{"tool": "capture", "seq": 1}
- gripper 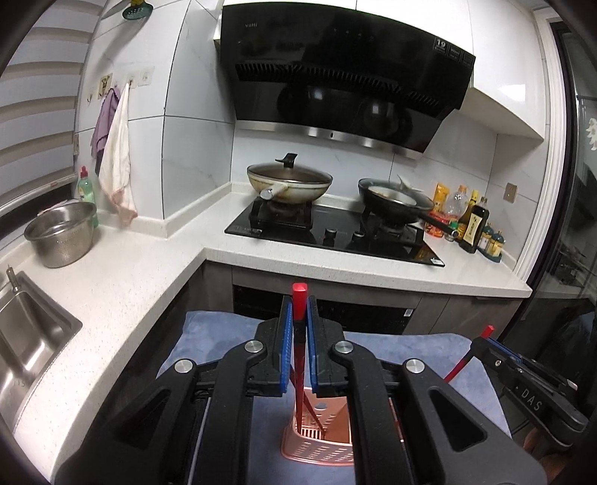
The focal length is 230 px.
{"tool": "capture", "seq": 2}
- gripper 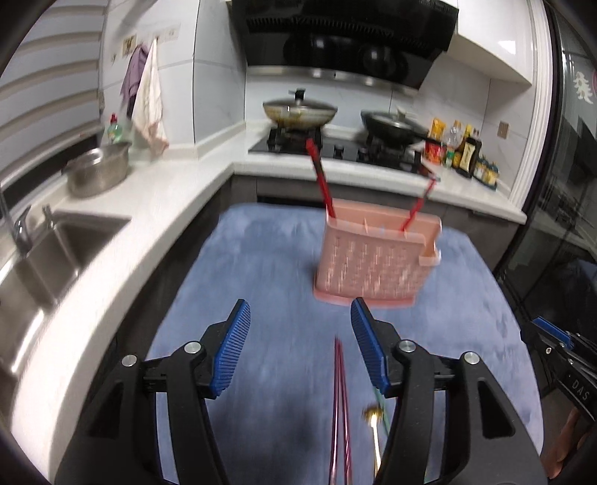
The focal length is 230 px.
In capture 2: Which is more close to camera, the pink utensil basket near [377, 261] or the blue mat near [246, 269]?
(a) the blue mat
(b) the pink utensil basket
b
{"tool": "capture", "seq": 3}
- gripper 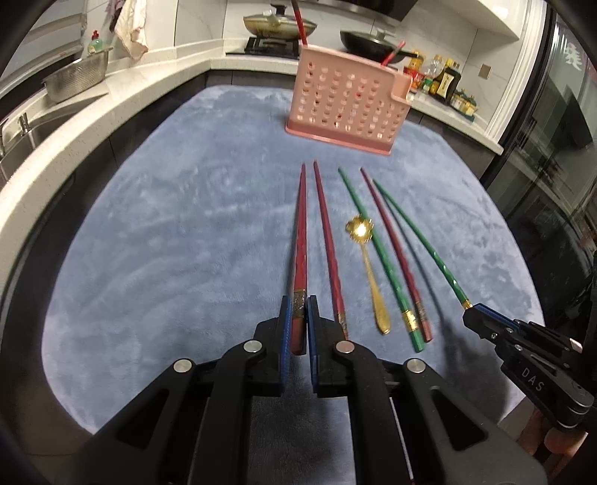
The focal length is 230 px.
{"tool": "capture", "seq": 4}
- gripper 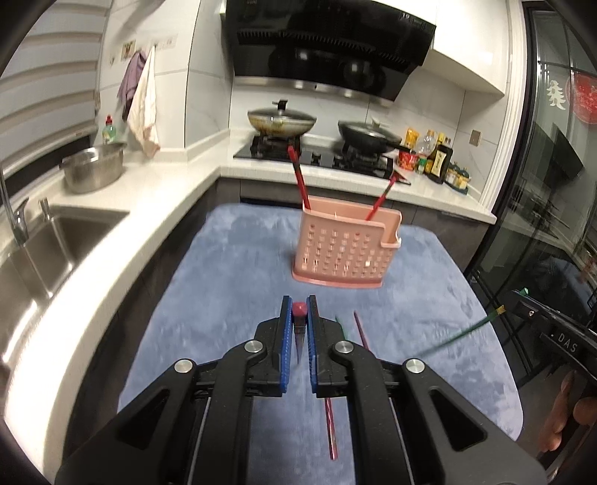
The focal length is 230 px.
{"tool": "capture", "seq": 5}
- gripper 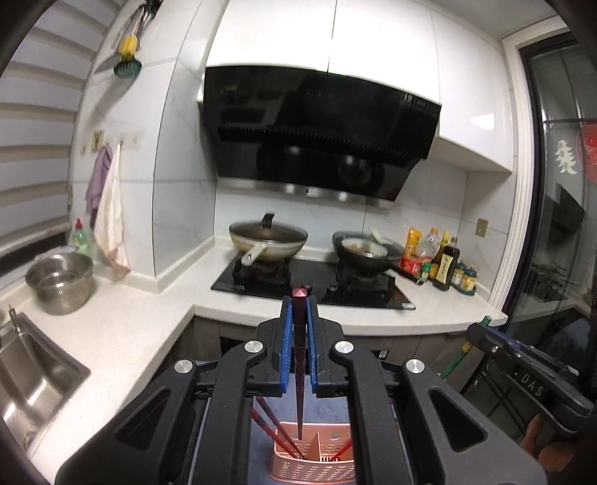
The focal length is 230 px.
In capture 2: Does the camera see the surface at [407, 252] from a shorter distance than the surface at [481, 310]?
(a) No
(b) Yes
b
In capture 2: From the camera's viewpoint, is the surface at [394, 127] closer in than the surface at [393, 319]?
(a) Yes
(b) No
b
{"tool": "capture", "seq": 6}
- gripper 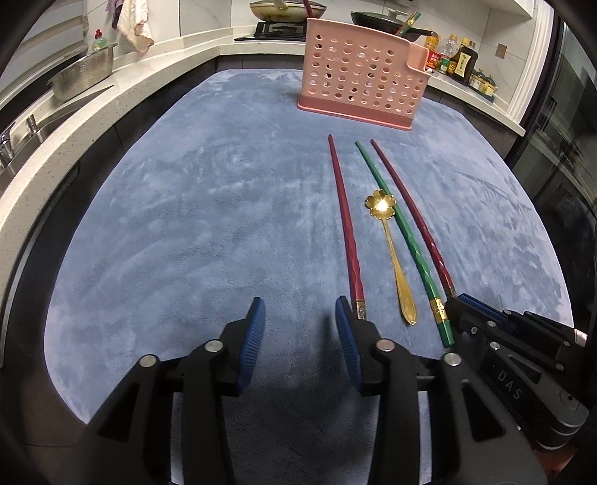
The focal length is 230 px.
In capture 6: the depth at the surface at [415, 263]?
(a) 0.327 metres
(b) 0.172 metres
b
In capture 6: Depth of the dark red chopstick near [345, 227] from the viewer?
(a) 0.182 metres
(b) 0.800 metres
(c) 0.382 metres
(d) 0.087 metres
a
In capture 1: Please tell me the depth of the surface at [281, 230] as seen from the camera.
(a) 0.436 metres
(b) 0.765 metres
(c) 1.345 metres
b
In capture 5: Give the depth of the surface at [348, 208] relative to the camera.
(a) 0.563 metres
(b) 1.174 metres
b
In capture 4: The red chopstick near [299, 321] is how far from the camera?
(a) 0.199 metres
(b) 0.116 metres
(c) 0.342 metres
b
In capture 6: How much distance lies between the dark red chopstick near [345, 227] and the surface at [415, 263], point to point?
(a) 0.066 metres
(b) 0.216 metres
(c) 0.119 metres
a
